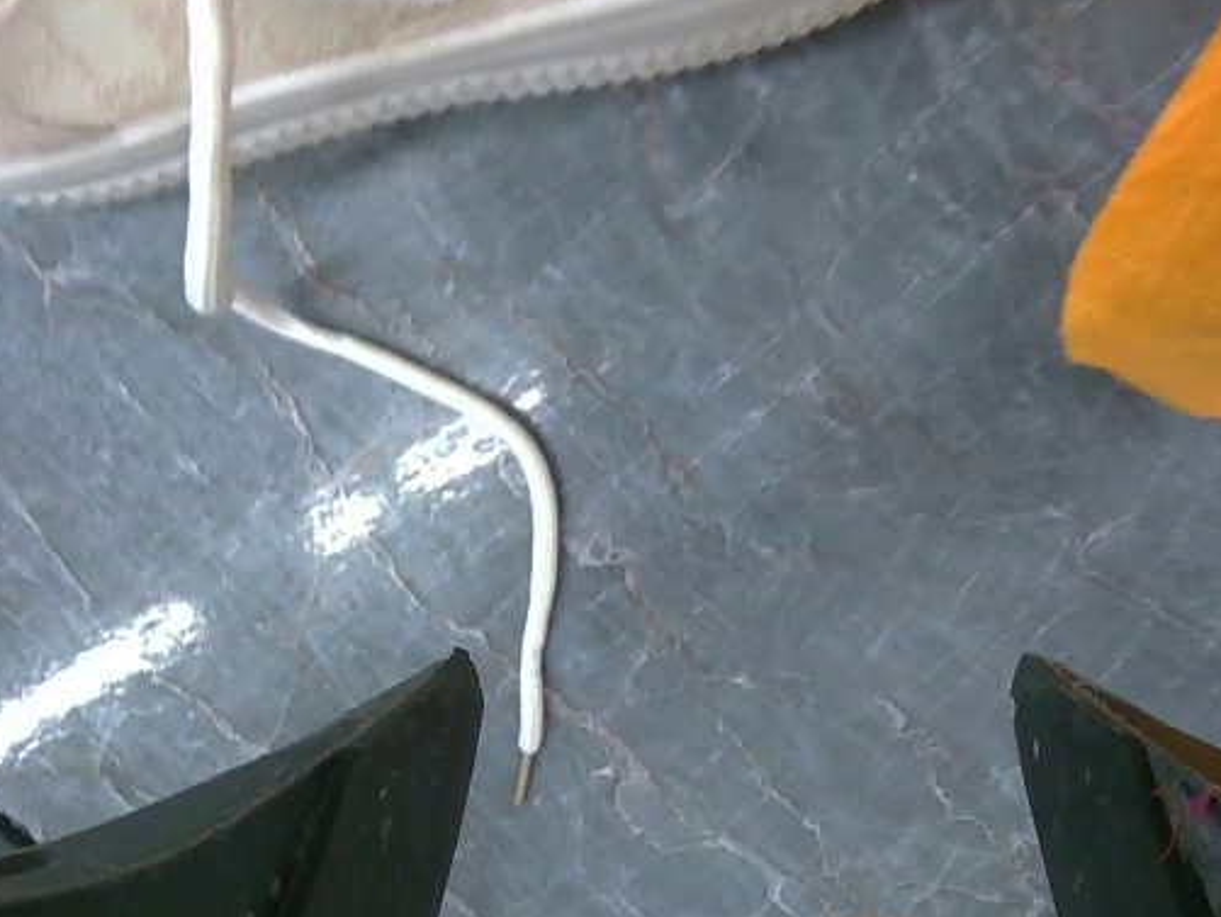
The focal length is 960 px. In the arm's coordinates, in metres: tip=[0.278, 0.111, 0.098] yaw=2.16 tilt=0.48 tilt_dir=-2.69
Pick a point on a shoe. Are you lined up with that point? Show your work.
Shoe: pixel (341, 54)
Going straight down, the gripper lands at: (722, 501)
Error right in the picture ≈ -0.059 m
Error up in the picture ≈ 0.092 m
Picture right, in the arm's axes = (cos(yaw), sin(yaw)) = (cos(2.16), sin(2.16)) = (-0.556, 0.831)
Picture up, in the arm's axes = (-sin(yaw), cos(yaw)) = (-0.831, -0.556)
Move = error right × picture right + error up × picture up = -0.059 × (-0.556, 0.831) + 0.092 × (-0.831, -0.556) = (-0.044, -0.100) m
Goal = tip + move = (0.278, 0.111) + (-0.044, -0.100) = (0.234, 0.011) m
Distance to move = √((-0.044)² + (-0.100)²) = 0.109 m
Lined up (within 0.02 m)? 0.109 ≥ 0.02, so no
